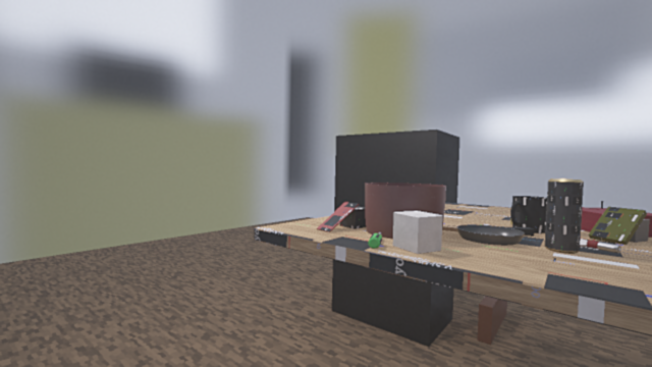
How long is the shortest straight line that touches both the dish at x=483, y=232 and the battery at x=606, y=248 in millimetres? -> 111
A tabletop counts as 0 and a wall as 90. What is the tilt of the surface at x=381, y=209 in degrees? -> 88
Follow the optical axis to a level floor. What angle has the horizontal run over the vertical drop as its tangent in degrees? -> 88
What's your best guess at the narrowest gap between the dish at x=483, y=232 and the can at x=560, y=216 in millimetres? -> 35
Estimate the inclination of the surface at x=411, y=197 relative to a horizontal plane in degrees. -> 89
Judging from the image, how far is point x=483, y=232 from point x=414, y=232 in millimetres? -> 273
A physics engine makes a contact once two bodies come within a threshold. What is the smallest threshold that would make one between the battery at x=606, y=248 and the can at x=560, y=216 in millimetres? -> 52
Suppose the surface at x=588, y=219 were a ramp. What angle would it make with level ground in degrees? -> 90
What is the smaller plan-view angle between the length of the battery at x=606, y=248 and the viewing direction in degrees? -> 22
